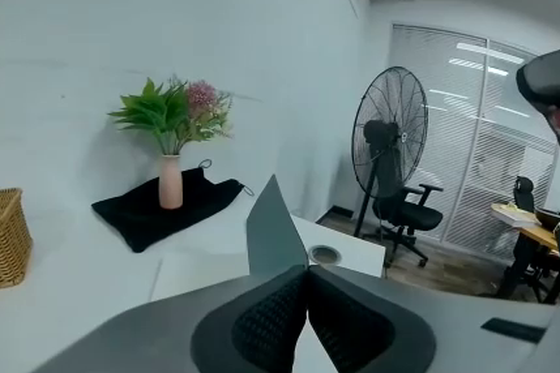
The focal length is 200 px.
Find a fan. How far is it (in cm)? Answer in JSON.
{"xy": [392, 119], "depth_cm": 106.4}
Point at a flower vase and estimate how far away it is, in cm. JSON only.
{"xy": [169, 170], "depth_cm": 39.9}
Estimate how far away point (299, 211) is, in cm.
145.2
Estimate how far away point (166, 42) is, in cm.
39.3
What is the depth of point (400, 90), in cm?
101.8
